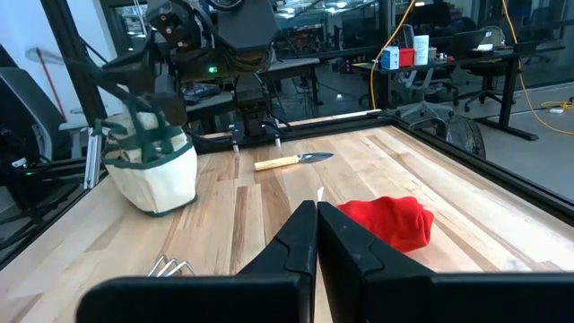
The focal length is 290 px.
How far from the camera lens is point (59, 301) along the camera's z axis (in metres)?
0.329

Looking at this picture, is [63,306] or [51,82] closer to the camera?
[63,306]

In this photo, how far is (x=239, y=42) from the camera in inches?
12.27

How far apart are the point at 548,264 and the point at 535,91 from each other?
4.266m

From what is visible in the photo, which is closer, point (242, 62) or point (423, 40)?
point (242, 62)

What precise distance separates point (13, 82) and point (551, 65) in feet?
16.984

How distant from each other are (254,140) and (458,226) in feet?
1.669

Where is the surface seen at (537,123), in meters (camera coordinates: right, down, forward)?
(2.453, -0.394, 2.859)

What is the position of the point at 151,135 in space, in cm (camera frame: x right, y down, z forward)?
(-20.2, -3.9, 41.6)

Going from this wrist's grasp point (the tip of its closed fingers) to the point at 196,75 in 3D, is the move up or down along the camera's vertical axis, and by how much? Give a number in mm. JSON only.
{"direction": "up", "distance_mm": 132}

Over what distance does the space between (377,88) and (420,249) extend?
104.10 inches

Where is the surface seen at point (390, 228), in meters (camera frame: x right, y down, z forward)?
(0.110, 0.072, 0.320)

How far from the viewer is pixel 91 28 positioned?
10.456 ft

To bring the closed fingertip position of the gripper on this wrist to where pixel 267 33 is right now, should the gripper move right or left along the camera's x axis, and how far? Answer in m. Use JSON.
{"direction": "left", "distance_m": 0.036}

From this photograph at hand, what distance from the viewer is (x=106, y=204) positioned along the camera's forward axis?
1.788ft

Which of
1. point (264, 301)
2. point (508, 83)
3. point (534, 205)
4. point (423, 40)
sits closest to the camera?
point (264, 301)

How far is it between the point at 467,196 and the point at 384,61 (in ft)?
7.798

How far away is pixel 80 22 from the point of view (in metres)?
3.130

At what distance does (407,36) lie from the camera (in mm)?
2487

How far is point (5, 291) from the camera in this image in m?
0.358

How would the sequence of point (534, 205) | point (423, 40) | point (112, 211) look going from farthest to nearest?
point (423, 40)
point (112, 211)
point (534, 205)

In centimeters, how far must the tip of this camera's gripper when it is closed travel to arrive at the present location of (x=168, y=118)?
29.3

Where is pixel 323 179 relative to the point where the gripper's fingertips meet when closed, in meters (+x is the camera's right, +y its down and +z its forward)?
(0.048, 0.013, 0.425)

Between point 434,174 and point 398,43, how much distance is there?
2.618m

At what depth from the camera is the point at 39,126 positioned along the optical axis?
5.824 ft

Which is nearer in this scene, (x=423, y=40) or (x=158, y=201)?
(x=158, y=201)

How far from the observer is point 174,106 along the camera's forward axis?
0.336m
